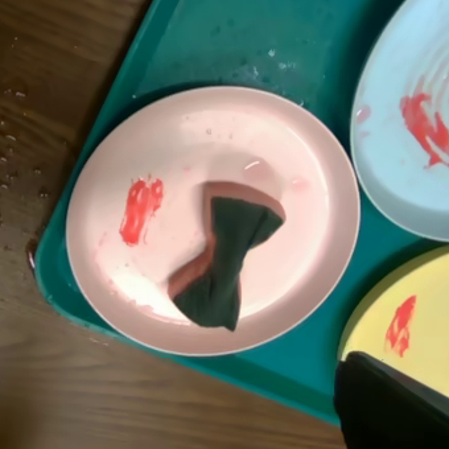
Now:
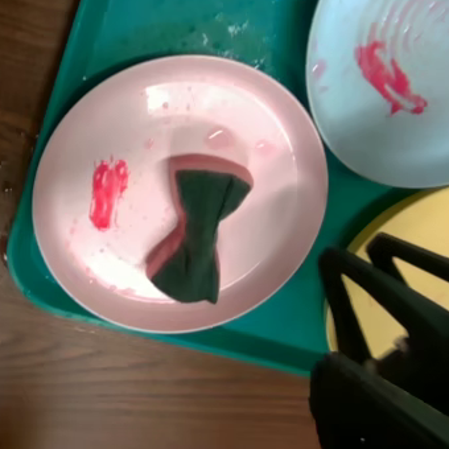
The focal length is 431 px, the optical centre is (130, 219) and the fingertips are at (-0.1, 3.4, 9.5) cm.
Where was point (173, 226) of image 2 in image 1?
[201, 250]
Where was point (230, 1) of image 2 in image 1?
[284, 40]
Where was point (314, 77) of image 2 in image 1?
[358, 121]
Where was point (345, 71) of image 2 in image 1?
[388, 119]
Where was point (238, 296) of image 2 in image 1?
[255, 327]
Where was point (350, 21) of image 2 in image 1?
[400, 71]
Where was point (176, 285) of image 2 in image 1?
[197, 308]
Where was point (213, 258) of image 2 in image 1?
[236, 286]
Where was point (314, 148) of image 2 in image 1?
[349, 190]
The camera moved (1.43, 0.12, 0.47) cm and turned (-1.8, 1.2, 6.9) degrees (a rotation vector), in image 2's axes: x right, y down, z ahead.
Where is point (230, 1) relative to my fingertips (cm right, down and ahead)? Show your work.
Same point in image 1: (284, 40)
Lens distortion: small
Without the rotation = (284, 40) rotated by (1.8, -1.2, -6.9) degrees = (253, 8)
Disparity in x = 253 - 230 = 23 px
Pixels from centre = 253 - 130 = 123 px
Depth = (focal length * move right - pixels from centre * move ahead) / disparity = (431 * 1.43 - 123 * 0.47) / 23 = (616.33 - 57.81) / 23 = 558.52 / 23 = 24.3 cm
Right of the camera = (x - centre x) * depth / focal length = (230 - 130) * 24.3 / 431 = 5.6 cm
Down from the camera = (y - centre y) * depth / focal length = (1 - 219) * 24.3 / 431 = -12.3 cm
Offset = (right, down, depth) - fingertips = (5.6, -12.3, 24.3) - (-0.1, 3.4, 9.5) = (5.7, -15.7, 14.8) cm
Between the fingers? no
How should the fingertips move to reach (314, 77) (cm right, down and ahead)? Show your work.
Same point in image 1: (358, 121)
Lens distortion: small
Without the rotation = (358, 121) rotated by (1.8, -1.2, -6.9) degrees = (334, 82)
Disparity in x = 334 - 314 = 20 px
Pixels from centre = 334 - 130 = 204 px
Depth = (focal length * move right - pixels from centre * move ahead) / disparity = (431 * 1.43 - 204 * 0.47) / 20 = (616.33 - 95.88) / 20 = 520.45 / 20 = 26.0 cm
Right of the camera ≈ 11.3 cm
Down from the camera ≈ -8.7 cm
Offset = (right, down, depth) - fingertips = (11.3, -8.7, 26.0) - (-0.1, 3.4, 9.5) = (11.4, -12.1, 16.5) cm
Between the fingers? no
